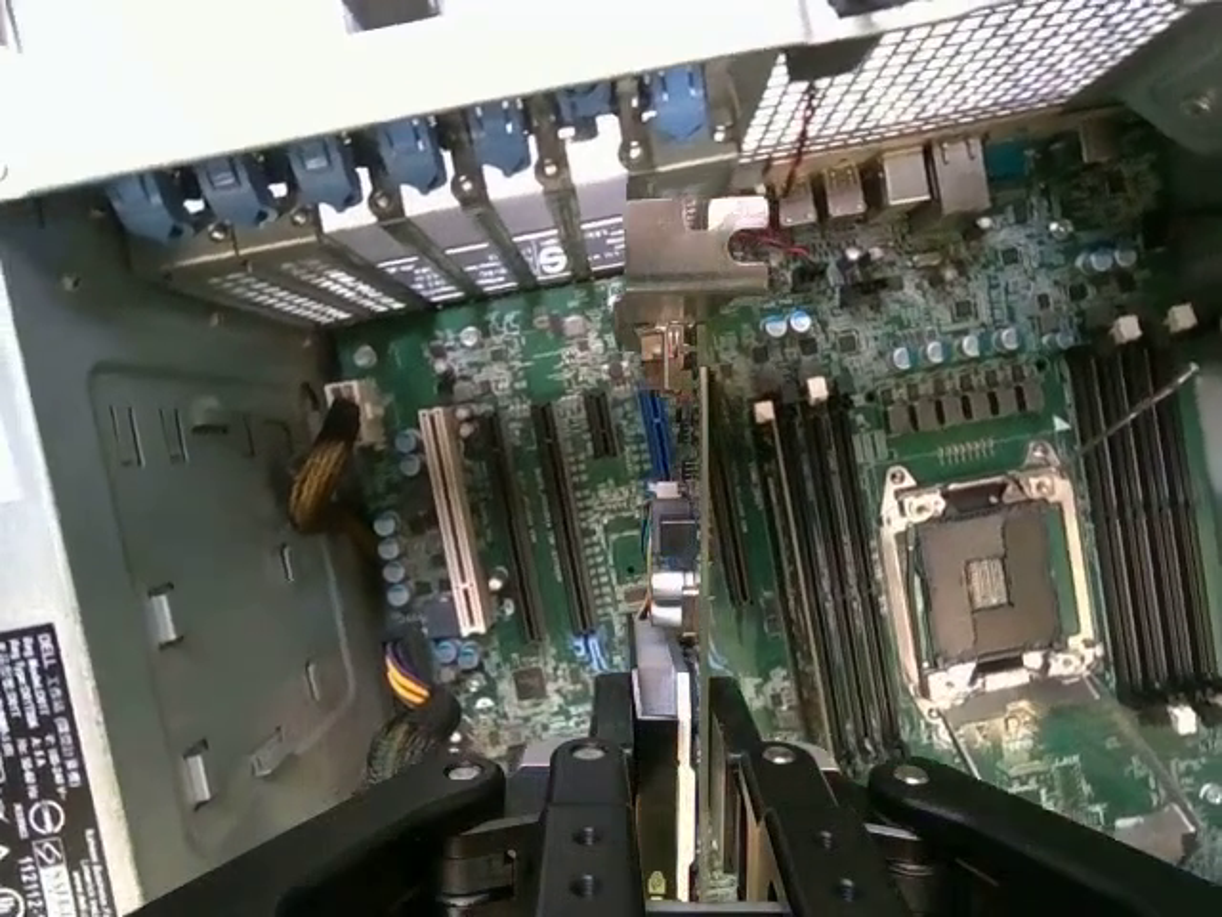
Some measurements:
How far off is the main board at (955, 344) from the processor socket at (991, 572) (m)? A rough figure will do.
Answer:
0.09
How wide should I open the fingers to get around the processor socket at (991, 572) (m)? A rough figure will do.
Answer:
0.08
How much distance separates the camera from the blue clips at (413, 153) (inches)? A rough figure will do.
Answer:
6
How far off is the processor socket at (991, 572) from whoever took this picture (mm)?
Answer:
288
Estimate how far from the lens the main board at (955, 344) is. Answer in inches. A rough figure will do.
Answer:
11
